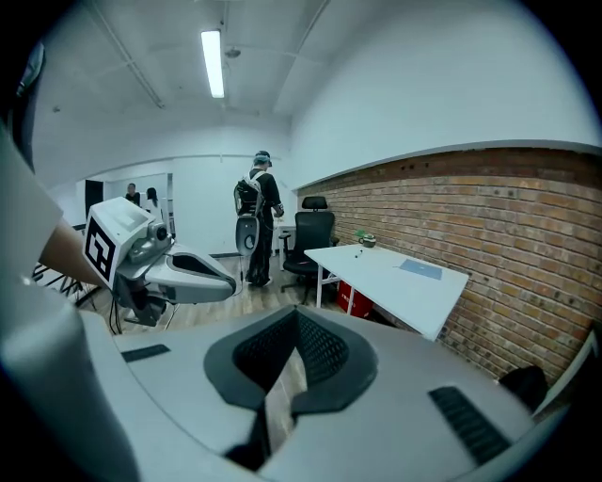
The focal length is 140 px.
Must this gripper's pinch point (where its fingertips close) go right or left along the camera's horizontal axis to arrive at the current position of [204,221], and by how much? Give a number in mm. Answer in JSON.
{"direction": "left", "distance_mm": 1884}

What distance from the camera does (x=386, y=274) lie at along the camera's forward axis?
58.3 centimetres

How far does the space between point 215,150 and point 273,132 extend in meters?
1.274

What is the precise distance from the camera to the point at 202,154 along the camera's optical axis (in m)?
2.294

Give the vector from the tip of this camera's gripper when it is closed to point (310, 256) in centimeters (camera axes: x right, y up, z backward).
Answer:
(8.3, -6.7, -76.3)

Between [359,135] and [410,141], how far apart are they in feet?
1.797

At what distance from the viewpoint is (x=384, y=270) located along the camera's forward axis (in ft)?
2.054

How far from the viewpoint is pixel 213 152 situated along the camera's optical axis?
93.14 inches

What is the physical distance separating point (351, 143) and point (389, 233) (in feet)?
3.118

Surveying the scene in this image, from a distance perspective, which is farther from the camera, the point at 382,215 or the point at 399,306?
the point at 382,215

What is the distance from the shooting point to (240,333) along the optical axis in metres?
0.062

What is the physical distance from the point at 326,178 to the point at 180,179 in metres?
2.791

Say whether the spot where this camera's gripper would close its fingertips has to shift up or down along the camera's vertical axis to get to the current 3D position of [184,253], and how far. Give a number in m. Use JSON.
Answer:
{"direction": "up", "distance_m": 0.030}

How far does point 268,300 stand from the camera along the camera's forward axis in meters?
1.546

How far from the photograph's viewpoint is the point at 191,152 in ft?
7.232

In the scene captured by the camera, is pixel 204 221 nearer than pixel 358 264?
No

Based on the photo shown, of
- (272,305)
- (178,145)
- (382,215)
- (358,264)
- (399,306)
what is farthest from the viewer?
(178,145)

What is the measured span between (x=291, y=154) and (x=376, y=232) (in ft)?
8.458

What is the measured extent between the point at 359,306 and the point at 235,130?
143.30 inches

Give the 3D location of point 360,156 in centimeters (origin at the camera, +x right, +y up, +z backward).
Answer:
(56.9, 73.5, -114.2)

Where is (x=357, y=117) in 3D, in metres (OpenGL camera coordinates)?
(0.569, 1.149, -1.067)

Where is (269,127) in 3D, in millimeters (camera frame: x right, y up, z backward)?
(-633, 2389, -2627)

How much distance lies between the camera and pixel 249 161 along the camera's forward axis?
2.654 metres

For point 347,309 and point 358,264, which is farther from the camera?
point 347,309

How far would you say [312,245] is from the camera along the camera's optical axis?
5.994ft

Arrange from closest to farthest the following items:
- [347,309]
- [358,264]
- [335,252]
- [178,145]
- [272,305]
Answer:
[358,264] < [335,252] < [347,309] < [272,305] < [178,145]

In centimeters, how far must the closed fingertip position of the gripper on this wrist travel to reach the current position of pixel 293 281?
198.6
